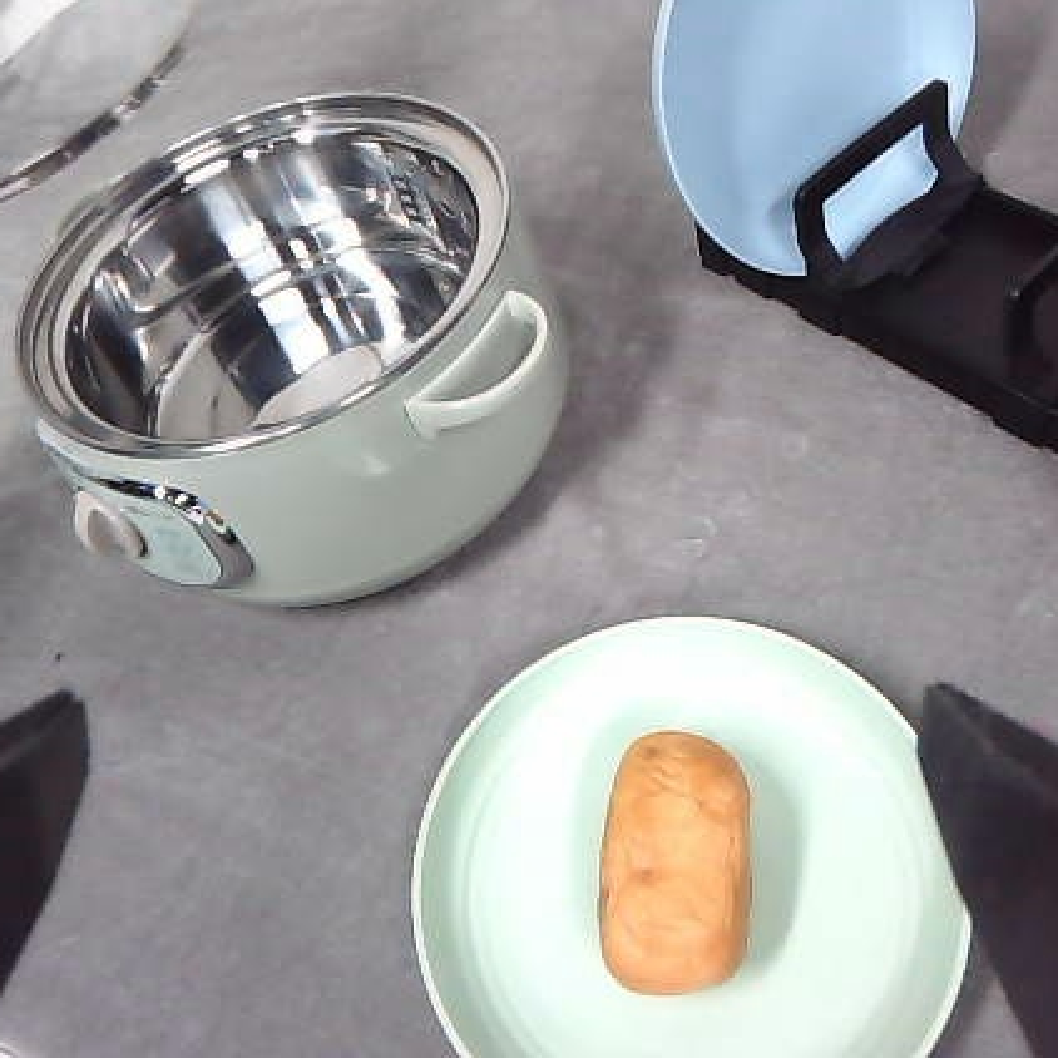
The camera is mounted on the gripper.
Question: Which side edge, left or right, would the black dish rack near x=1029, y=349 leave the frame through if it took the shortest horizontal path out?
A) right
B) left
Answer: A

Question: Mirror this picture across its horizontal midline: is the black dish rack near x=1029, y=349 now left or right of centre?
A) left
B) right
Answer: B

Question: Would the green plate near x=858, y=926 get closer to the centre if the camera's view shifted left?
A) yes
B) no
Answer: B

